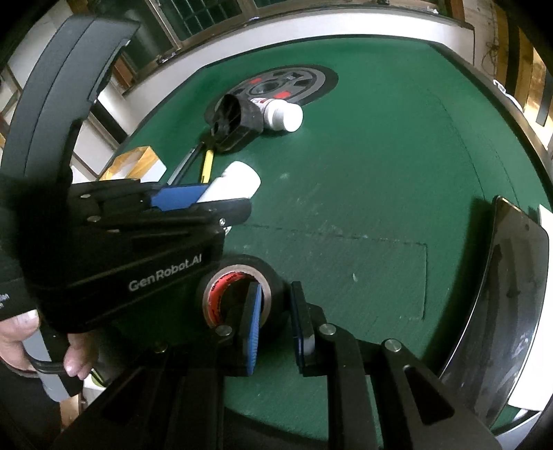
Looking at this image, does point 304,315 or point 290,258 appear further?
point 290,258

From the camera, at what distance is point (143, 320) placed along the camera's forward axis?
15.1cm

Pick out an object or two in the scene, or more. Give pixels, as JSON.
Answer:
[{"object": "black tape roll", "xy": [241, 294]}]

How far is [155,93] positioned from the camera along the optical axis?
1322 millimetres

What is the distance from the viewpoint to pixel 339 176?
16.2 centimetres

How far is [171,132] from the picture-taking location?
1.101 feet

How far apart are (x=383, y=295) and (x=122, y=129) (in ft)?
6.697

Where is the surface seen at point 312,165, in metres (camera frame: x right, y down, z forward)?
(0.033, -0.059, 0.176)

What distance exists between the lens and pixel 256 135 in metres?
0.197

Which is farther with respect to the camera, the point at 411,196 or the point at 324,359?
the point at 411,196

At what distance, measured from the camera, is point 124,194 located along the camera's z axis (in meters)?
0.114

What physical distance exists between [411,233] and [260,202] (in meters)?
0.119

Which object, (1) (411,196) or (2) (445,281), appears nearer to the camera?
(2) (445,281)

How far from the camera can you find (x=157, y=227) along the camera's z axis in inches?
3.19

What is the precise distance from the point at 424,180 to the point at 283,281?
135 mm

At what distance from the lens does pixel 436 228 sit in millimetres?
116

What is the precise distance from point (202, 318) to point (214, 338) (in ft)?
0.191

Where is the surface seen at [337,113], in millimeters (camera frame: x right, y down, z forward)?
(71, -136, 206)
